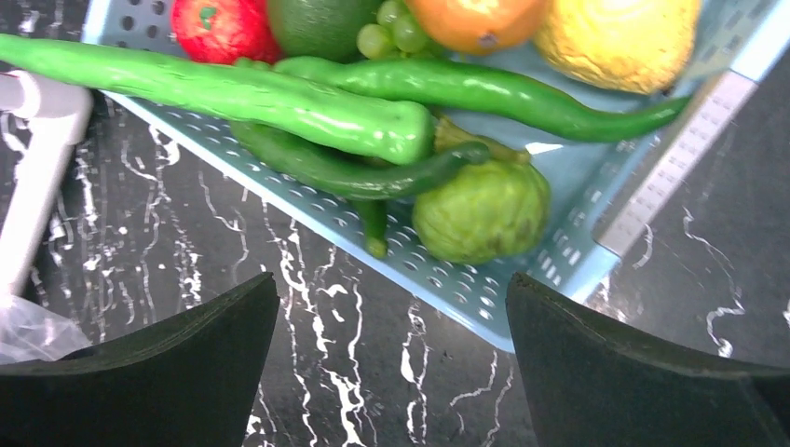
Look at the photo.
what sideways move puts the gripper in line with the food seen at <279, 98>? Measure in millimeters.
52 millimeters left.

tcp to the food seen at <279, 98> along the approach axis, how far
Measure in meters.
0.090 meters.

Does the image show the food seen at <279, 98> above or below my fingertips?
Above.

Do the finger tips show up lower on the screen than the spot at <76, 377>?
No.

